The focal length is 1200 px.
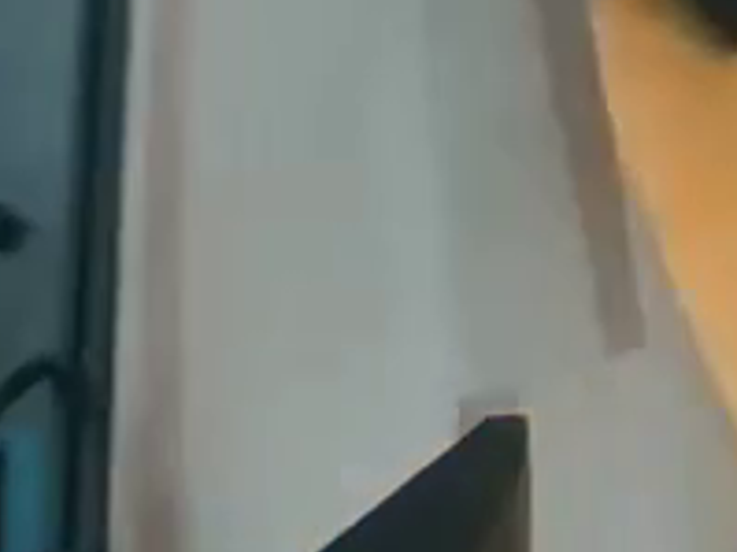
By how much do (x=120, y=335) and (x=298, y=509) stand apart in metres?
0.08

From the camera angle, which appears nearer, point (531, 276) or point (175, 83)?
point (531, 276)

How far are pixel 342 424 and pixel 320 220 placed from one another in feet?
0.16

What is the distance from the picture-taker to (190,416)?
282 millimetres

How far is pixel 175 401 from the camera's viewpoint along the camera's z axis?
11.29 inches

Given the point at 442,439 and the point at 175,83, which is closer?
the point at 442,439

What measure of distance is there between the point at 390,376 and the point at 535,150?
5.5 cm

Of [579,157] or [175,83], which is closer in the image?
[579,157]

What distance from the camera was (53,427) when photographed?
30.9 cm

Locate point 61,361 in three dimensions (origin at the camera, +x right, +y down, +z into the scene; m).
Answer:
(-0.075, 0.021, 0.318)

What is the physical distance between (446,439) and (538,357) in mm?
25

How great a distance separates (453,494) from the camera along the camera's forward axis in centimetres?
8.6

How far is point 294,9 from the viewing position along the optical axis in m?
0.31

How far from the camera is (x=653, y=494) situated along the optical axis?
0.21 meters

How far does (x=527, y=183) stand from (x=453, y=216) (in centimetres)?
1.8

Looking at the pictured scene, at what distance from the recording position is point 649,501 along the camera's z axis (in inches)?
8.17

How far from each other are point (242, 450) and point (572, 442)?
3.17 inches

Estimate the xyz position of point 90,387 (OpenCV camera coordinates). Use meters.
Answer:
(-0.065, 0.027, 0.306)

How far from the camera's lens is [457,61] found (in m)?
0.27

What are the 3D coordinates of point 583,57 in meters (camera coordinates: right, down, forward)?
(0.045, -0.046, 0.247)

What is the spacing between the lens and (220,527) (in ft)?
0.87
